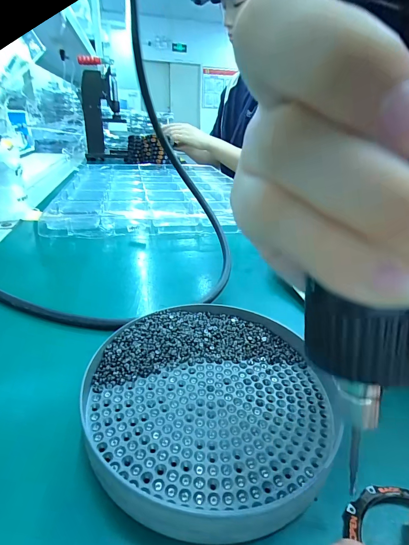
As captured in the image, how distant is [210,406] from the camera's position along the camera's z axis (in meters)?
0.14

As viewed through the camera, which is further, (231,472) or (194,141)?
(194,141)

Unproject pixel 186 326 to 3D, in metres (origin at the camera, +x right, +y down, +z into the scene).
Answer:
(-0.011, 0.032, 0.178)

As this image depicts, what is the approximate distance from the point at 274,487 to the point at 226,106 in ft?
4.13

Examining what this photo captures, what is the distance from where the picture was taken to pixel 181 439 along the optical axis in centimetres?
12.4

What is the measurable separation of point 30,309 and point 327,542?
0.647 feet

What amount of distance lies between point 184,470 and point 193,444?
10 mm

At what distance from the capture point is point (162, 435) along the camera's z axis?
0.409ft

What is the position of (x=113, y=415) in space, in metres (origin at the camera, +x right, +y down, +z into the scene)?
(-0.039, 0.062, 0.132)

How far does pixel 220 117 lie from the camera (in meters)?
1.21

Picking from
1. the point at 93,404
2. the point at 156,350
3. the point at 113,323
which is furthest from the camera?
the point at 113,323

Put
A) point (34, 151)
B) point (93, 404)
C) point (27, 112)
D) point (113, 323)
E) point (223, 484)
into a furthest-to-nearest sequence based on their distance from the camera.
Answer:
1. point (27, 112)
2. point (34, 151)
3. point (113, 323)
4. point (93, 404)
5. point (223, 484)

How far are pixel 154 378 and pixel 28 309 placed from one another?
0.358 ft

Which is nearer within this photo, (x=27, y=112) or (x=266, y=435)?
(x=266, y=435)

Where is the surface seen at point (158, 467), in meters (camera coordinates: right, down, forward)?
(-0.017, 0.073, 0.114)

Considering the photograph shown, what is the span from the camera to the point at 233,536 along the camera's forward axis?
0.324ft

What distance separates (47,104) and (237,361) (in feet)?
9.22

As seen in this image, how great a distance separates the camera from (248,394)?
0.481 ft

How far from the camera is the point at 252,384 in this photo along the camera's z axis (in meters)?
0.15

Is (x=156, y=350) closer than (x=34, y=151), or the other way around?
(x=156, y=350)

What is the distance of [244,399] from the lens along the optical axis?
14.4 centimetres

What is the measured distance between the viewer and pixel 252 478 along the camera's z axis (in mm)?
112
